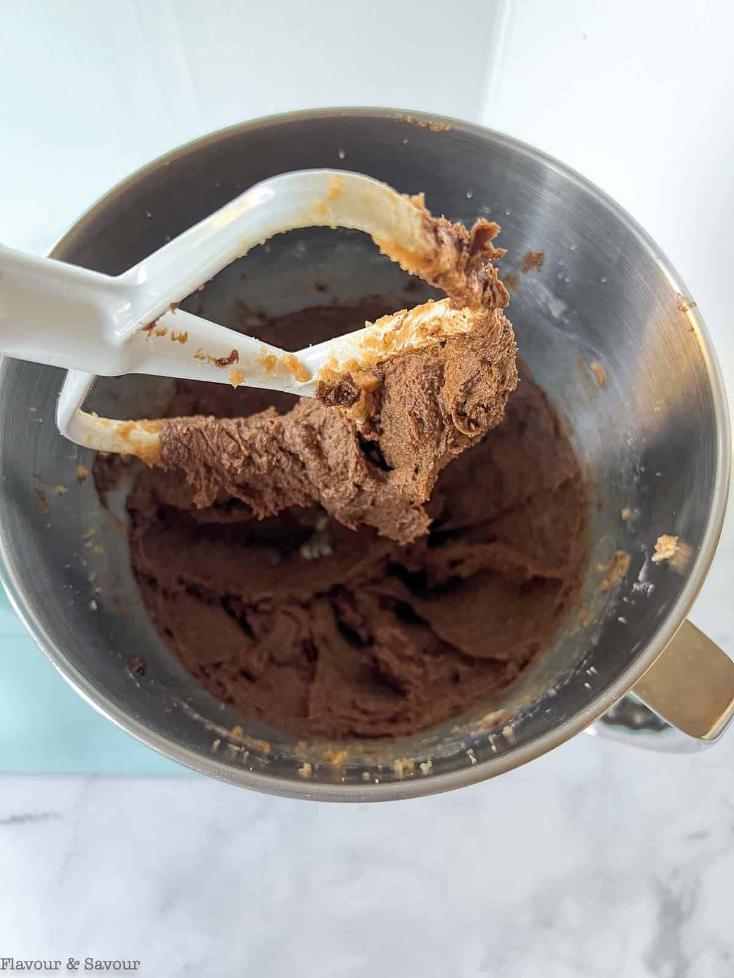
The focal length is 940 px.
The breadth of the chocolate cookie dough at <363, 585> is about 0.165 m.
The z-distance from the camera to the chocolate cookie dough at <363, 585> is 0.364 m.
